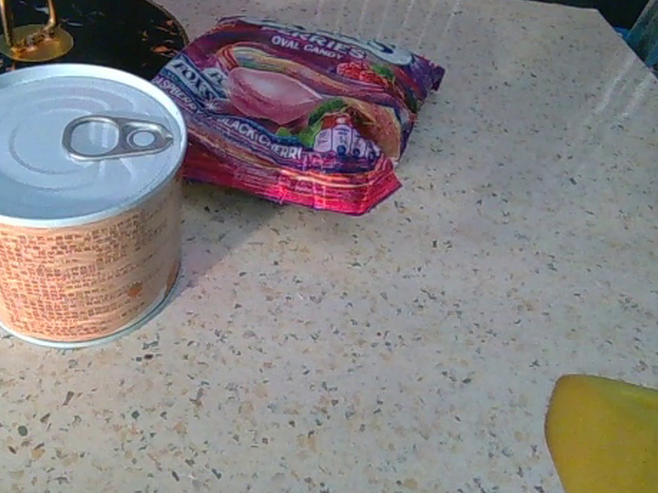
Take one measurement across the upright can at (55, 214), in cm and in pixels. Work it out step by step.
Physical span: about 9.5 cm
Edge pixels: (55, 65), (55, 346)
Apparent span = 346 - 65 = 281 px
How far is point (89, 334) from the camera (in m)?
0.19
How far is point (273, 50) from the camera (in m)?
0.27
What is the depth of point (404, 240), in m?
0.24
